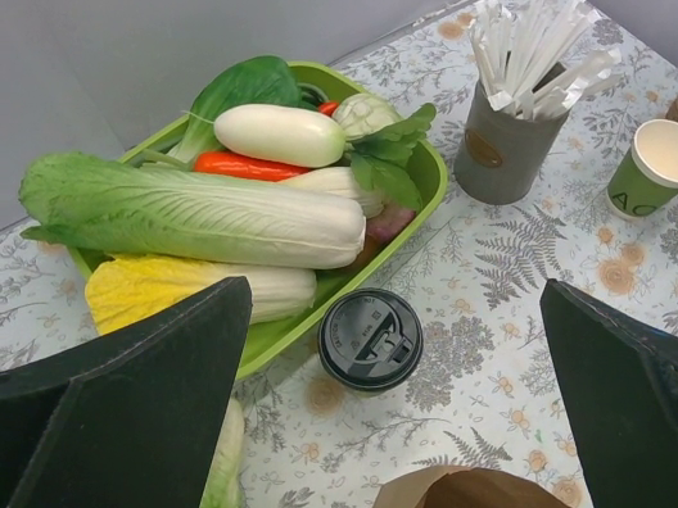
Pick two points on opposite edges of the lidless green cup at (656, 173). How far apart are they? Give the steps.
Physical size ≈ 7.9 cm
Edges: (633, 139), (672, 196)
Apparent size = √((672 - 633)² + (196 - 139)²) = 69 px
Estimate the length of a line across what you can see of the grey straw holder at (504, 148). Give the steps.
Physical size ≈ 9.7 cm
Edges: (464, 136), (543, 163)
Apparent size = √((543 - 464)² + (163 - 136)²) = 83 px
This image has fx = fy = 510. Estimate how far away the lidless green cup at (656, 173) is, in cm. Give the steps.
Depth = focal length × physical size / apparent size = 510 × 7.9 / 69 = 58.4 cm
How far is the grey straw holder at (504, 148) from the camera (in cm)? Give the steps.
Depth = focal length × physical size / apparent size = 510 × 9.7 / 83 = 59.6 cm
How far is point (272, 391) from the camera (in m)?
0.506
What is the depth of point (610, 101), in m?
0.743
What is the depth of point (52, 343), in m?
0.511
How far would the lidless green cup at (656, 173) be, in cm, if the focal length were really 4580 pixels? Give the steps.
Depth = focal length × physical size / apparent size = 4580 × 7.9 / 69 = 524.4 cm
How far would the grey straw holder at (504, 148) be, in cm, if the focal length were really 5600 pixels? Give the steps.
Depth = focal length × physical size / apparent size = 5600 × 9.7 / 83 = 654.5 cm
